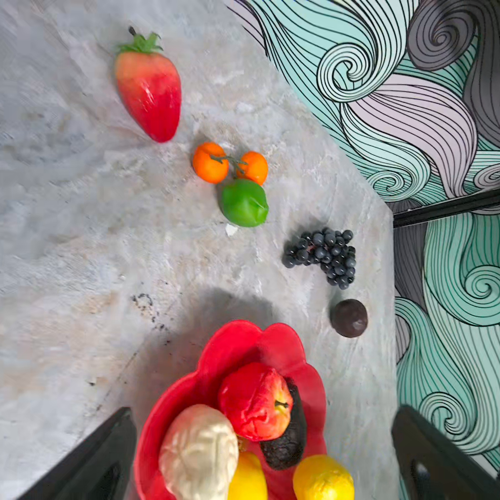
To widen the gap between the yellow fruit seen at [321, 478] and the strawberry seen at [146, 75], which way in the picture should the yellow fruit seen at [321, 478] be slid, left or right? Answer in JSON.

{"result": "right"}

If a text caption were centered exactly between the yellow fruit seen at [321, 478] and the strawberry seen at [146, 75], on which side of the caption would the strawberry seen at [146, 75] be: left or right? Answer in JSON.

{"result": "left"}

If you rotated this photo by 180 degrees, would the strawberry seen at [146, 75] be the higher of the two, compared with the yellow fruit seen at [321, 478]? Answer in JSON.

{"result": "no"}

